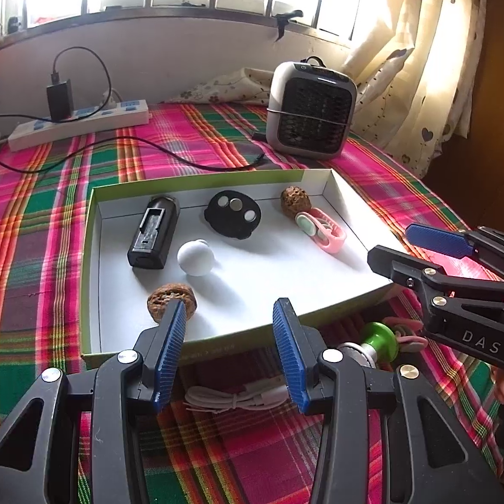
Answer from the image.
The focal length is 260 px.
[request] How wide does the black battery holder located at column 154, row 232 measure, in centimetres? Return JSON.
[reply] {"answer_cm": 2.7}
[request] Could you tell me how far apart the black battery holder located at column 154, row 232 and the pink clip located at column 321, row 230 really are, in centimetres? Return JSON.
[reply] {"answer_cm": 13.9}
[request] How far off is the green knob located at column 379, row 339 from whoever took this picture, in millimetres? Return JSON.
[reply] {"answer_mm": 139}
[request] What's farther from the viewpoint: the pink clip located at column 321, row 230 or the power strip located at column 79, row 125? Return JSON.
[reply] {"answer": "power strip"}
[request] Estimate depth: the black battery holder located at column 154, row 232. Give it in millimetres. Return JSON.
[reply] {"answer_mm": 188}
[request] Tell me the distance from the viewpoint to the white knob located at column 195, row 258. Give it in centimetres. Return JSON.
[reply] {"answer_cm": 18.0}
